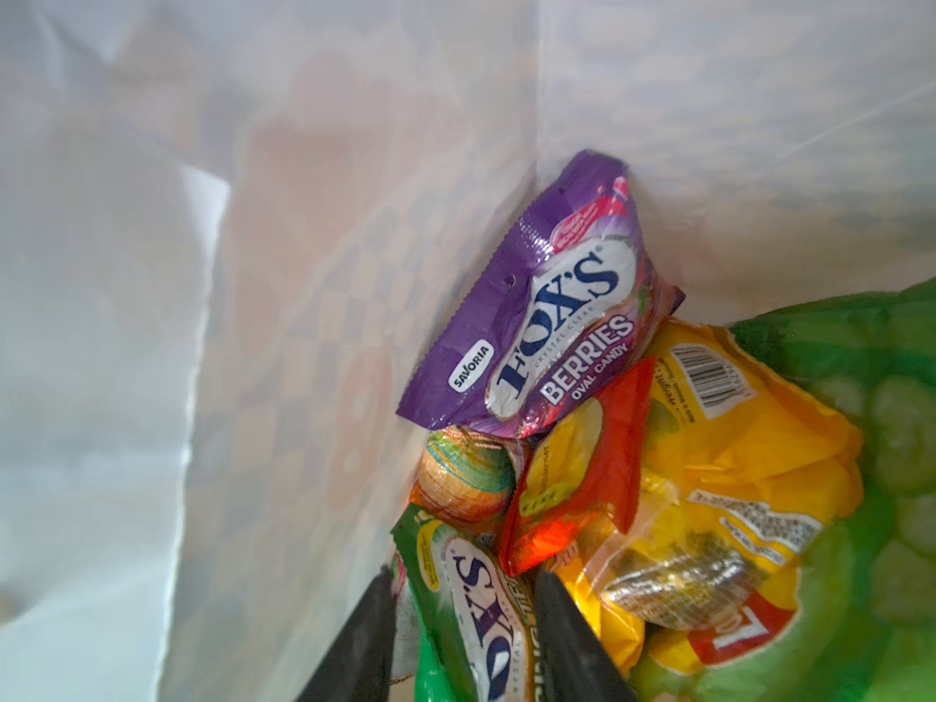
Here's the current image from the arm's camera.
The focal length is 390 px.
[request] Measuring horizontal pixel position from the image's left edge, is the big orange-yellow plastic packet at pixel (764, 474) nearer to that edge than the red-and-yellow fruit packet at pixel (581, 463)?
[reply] no
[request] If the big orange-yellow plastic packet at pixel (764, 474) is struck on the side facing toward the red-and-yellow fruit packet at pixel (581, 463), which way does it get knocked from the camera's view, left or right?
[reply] right
